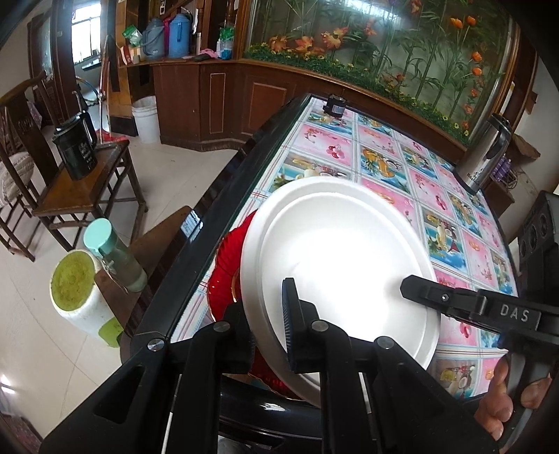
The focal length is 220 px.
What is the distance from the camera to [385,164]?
432 mm

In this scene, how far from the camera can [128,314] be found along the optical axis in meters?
0.389

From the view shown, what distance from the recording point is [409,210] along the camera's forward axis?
0.344m

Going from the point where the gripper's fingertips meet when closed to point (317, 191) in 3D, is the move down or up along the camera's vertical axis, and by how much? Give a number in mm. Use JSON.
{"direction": "up", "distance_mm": 62}

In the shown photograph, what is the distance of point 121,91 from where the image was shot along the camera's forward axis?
129.3cm

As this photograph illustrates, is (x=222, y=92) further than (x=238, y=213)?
Yes

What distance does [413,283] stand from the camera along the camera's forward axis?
0.129 meters

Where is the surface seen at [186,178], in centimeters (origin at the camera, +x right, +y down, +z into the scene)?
(-55.9, -34.1, 135.9)

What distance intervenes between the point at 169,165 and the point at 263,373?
1.591 m

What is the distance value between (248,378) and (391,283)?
0.493ft

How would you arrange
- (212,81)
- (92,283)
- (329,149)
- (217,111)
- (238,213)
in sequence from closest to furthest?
(238,213) → (329,149) → (92,283) → (212,81) → (217,111)

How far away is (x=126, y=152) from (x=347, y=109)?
0.952 m

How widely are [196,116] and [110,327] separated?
138.3cm

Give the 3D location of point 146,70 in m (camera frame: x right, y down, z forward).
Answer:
(-1.074, -1.404, 1.282)

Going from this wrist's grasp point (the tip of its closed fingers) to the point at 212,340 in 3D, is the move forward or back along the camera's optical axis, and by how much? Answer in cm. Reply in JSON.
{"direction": "back", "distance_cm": 6.2}

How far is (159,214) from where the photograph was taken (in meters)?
1.157

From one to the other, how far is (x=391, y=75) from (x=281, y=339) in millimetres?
1529

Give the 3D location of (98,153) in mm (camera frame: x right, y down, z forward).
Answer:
(-777, -345, 713)

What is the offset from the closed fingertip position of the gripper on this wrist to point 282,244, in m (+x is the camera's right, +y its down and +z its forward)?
(0.009, -0.024, 0.010)

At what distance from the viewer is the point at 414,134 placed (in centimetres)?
108.9

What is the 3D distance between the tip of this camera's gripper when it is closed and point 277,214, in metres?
0.044

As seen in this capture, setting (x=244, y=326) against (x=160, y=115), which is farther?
(x=160, y=115)

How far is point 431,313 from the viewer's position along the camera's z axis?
122 mm

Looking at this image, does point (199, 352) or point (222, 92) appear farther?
point (222, 92)

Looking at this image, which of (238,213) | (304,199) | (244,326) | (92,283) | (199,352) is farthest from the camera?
(92,283)

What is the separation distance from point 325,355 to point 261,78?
149.1 centimetres

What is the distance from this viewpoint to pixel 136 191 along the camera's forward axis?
100.7 cm
